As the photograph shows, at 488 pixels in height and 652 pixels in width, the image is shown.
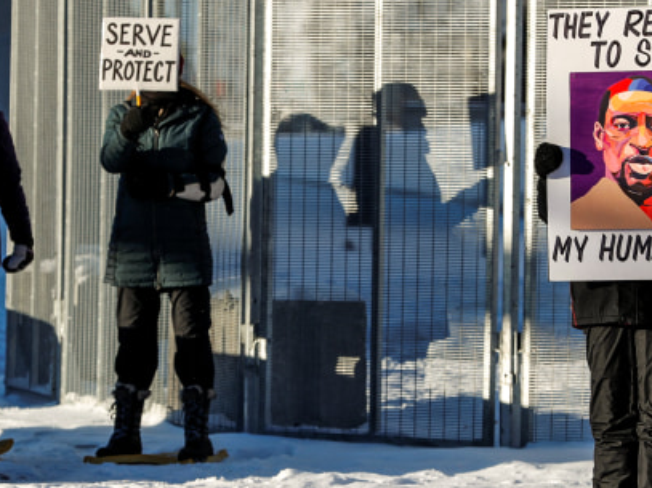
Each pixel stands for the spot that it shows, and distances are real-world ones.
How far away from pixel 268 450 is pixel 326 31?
2365 millimetres

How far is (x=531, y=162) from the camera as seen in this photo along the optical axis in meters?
16.3

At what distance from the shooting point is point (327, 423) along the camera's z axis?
55.5ft

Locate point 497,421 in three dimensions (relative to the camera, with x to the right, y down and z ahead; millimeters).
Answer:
(923, 957, 16468)

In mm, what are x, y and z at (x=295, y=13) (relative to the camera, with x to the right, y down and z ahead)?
(-168, -1275, 16880)

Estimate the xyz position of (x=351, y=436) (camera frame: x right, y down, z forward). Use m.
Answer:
(0.14, 1.06, 16.85)

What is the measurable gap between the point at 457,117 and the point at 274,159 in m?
1.15

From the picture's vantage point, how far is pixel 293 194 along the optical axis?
16951 mm

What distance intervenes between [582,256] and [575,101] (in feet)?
2.23

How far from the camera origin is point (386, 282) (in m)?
16.7

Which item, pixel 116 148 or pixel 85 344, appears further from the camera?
pixel 85 344

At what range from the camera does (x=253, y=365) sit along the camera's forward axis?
17175 millimetres

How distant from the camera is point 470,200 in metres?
16.5

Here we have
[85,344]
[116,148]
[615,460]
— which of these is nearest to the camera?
[615,460]

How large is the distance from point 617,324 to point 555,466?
401 cm

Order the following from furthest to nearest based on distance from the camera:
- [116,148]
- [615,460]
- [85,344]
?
[85,344] > [116,148] > [615,460]

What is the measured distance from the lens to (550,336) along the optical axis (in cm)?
1633

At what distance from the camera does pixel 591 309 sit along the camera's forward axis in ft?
37.9

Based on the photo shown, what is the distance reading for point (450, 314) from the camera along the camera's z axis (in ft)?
54.2

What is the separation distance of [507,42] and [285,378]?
7.61ft

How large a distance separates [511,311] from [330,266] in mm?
1098

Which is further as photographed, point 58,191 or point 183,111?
point 58,191
